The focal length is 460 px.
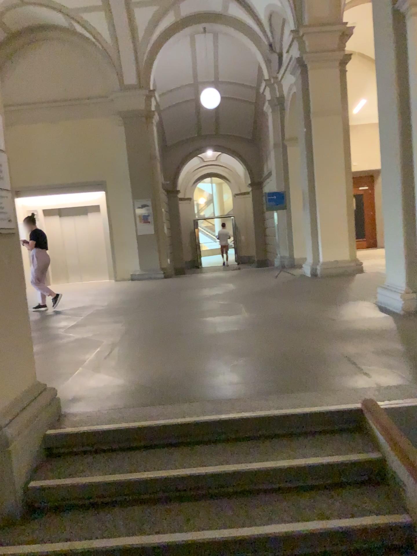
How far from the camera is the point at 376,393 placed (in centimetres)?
280

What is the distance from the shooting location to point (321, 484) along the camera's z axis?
2328 millimetres

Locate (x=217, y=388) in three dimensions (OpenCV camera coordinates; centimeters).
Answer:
(5, 76, 313)

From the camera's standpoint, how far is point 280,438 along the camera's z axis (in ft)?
8.45

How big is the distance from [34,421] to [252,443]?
120 centimetres

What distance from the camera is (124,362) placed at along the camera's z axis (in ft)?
12.9

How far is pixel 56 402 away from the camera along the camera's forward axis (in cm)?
286

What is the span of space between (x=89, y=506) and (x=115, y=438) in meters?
0.37

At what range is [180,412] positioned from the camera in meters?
2.77

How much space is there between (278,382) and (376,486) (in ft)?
3.31

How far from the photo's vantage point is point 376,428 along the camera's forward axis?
230 centimetres

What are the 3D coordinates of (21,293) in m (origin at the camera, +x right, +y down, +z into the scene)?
(-1.10, 0.10, 2.71)

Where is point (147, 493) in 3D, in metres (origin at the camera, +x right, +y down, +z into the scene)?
(-0.31, 1.11, 2.36)

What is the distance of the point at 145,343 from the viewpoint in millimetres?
4566

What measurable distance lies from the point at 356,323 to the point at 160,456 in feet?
9.30

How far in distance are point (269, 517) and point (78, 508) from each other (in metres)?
0.96

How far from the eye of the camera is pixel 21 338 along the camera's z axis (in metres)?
2.64
